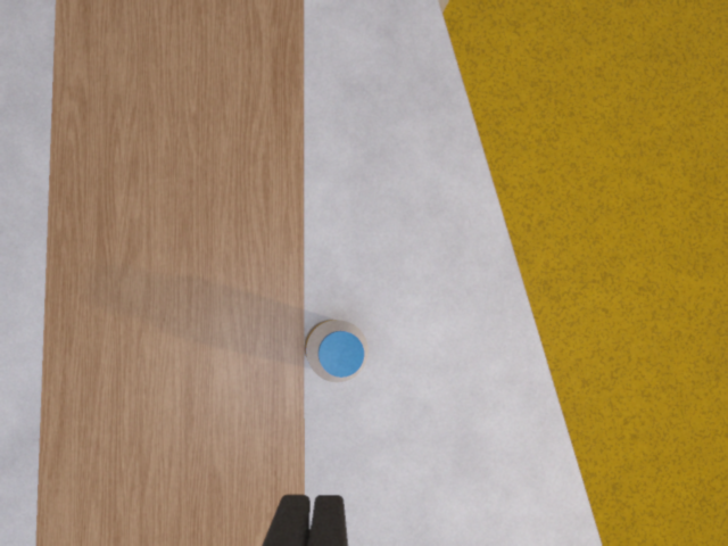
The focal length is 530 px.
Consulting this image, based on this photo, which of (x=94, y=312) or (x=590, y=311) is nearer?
(x=94, y=312)

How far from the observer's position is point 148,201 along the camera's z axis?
0.427 meters

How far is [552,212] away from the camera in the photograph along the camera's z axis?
4.459ft

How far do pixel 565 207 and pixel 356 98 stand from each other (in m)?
1.049

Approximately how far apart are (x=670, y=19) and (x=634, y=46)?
140 millimetres

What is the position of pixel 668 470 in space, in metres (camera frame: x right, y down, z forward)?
(0.778, 0.504, 1.350)

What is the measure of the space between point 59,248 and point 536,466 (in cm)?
43.3

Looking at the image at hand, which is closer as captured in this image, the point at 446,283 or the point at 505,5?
the point at 446,283

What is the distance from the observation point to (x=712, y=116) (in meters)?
1.448

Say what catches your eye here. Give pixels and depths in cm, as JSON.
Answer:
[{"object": "bottle", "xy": [336, 349], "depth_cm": 34.6}]

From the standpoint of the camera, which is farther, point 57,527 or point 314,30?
point 314,30

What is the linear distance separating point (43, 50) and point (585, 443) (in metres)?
1.354

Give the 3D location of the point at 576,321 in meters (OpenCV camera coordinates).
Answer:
(0.540, 0.123, 1.345)

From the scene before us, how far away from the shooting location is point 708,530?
4.439 ft

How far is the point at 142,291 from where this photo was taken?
0.421m

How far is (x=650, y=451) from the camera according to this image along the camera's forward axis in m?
1.347

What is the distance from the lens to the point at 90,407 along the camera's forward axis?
40.9 cm

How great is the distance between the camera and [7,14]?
423mm
